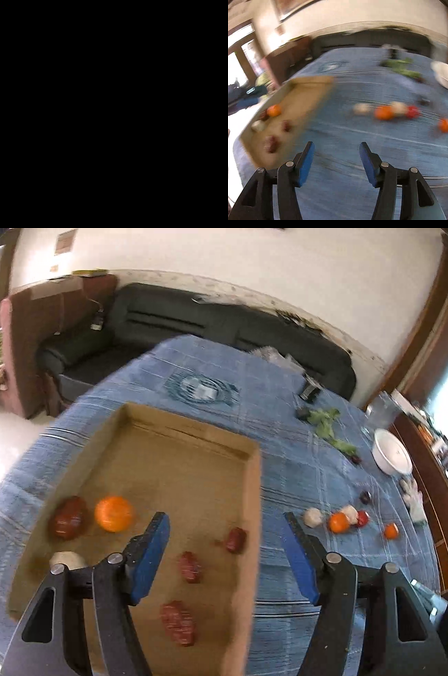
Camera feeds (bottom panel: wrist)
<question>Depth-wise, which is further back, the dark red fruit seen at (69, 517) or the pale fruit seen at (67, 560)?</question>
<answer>The dark red fruit</answer>
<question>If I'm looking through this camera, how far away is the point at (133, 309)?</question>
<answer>About 44.4 inches</answer>
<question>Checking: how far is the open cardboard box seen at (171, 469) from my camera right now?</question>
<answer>About 10.2 inches</answer>
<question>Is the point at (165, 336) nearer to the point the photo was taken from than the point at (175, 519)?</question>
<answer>No</answer>
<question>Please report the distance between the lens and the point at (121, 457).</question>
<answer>About 9.8 inches</answer>
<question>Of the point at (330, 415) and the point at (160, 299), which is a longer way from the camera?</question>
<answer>The point at (160, 299)</answer>
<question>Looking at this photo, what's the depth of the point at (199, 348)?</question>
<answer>About 21.9 inches</answer>
